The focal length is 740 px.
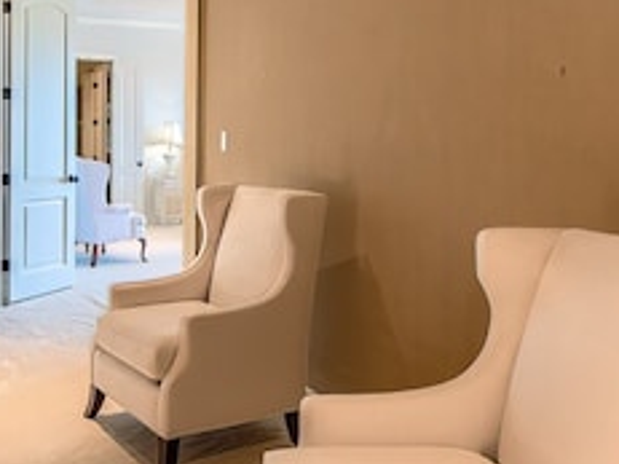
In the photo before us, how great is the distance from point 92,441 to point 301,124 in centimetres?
153

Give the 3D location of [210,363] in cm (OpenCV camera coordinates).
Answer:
(-35, 43, 257)

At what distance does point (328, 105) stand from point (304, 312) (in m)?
0.84

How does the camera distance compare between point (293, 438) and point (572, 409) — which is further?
point (293, 438)

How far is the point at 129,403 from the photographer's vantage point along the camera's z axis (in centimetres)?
267

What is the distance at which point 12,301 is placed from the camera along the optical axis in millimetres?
4790

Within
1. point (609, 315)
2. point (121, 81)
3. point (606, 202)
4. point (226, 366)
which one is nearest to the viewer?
point (609, 315)

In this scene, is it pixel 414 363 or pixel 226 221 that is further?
pixel 226 221

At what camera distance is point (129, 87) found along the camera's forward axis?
364 inches

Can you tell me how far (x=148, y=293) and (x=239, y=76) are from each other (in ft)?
4.27

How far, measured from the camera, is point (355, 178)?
2922mm

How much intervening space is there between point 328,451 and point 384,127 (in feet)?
4.44

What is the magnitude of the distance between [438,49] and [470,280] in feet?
2.38

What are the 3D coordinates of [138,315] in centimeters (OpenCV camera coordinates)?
(-66, 31, 281)

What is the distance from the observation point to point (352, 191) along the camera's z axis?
9.67 feet

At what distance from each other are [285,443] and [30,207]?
2821 millimetres

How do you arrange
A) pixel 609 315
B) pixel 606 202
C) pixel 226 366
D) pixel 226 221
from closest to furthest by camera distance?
pixel 609 315 < pixel 606 202 < pixel 226 366 < pixel 226 221

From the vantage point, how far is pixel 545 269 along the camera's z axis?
5.96 ft

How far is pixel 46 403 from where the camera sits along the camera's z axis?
316 cm

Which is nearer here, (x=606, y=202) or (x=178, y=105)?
(x=606, y=202)

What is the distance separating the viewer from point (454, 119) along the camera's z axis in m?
2.39

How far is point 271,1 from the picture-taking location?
340 centimetres

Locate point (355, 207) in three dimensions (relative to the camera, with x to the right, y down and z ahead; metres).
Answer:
(0.15, -0.10, 2.94)
